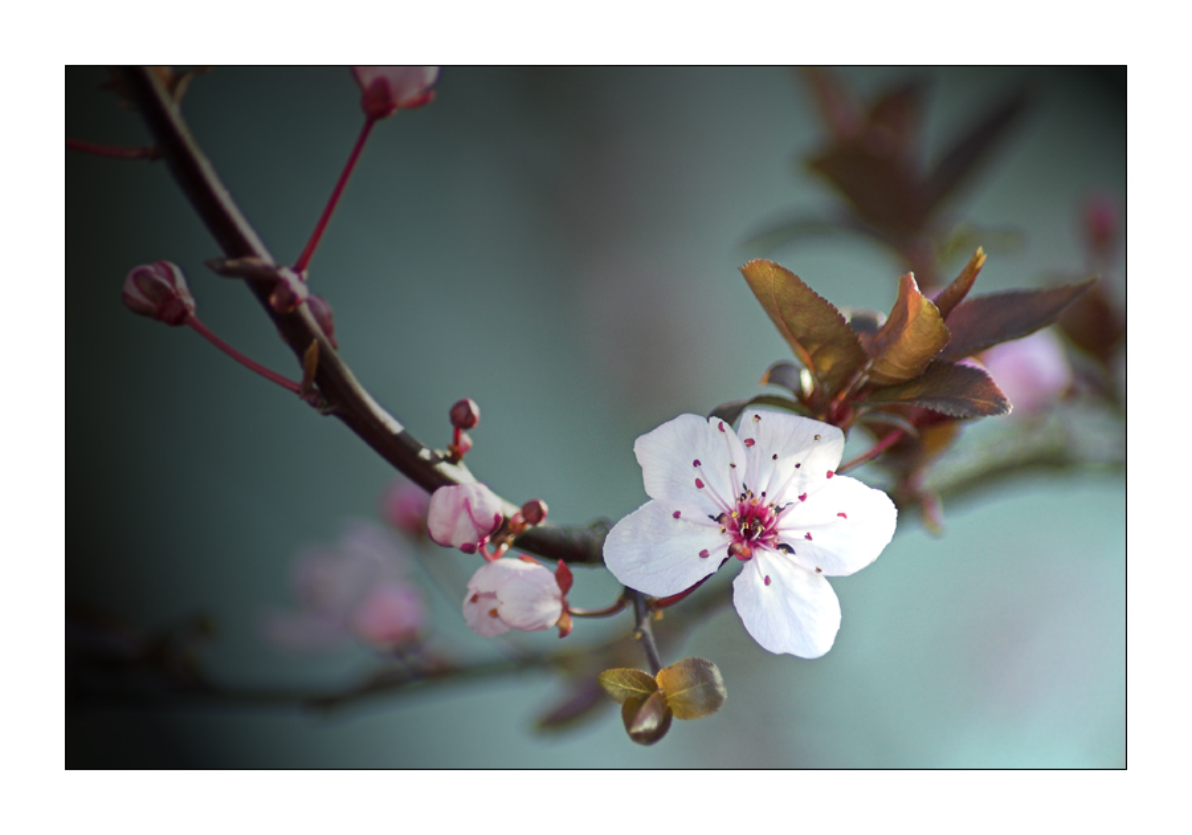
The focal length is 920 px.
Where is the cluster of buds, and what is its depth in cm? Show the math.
Location: (499, 573)
Edge pixels: (447, 485), (560, 636)
Apparent span = sqrt((560 - 447)**2 + (636 - 485)**2) = 189 px
True span ~ 1.5 cm
Distance from the camera = focal length * true span / apparent span = 920 * 1.5 / 189 = 7.3 cm
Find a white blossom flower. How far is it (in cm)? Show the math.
Location: (752, 521)
Edge pixels: (646, 489), (874, 558)
Apparent span = sqrt((874 - 646)**2 + (558 - 489)**2) = 238 px
True span ~ 1.9 cm
Distance from the camera = focal length * true span / apparent span = 920 * 1.9 / 238 = 7.3 cm
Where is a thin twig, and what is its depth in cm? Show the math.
Location: (306, 326)
Edge pixels: (123, 72), (564, 561)
Apparent span = sqrt((564 - 123)**2 + (561 - 72)**2) = 658 px
True span ~ 5.4 cm
Distance from the camera = focal length * true span / apparent span = 920 * 5.4 / 658 = 7.6 cm
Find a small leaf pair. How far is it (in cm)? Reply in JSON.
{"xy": [664, 696], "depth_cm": 7.3}
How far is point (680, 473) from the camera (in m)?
0.07
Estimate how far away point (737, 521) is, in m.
0.08
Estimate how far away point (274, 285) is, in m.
0.07
